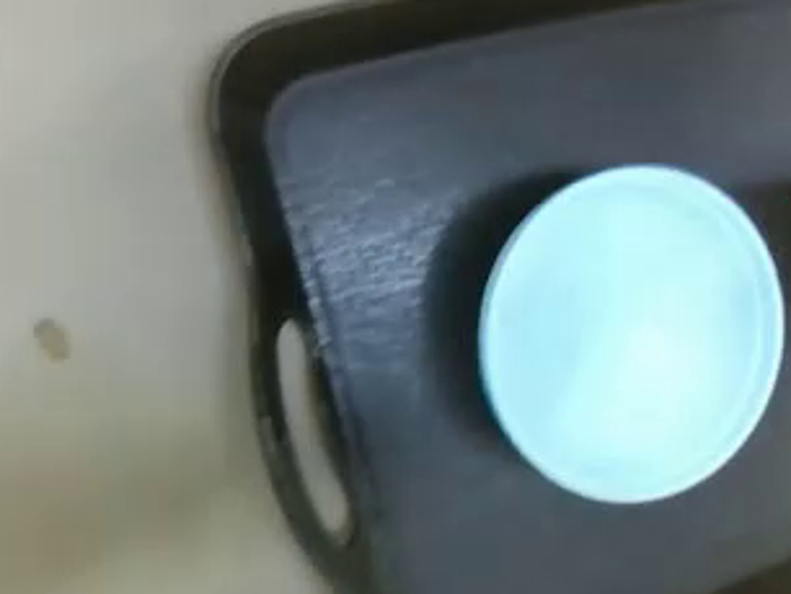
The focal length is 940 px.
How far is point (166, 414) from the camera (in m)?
0.342
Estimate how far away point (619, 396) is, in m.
0.343
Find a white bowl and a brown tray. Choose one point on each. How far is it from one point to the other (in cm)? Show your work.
White bowl: at (629, 324), depth ≈ 34.1 cm
Brown tray: at (394, 130), depth ≈ 34.7 cm
Offset across the image ≈ 11.5 cm
Depth offset = 34.7 − 34.1 = 0.6 cm
Distance = √(offset across the image² + depth offset²) = √(11.5² + 0.6²) = 11.5 cm
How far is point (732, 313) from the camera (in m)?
0.346
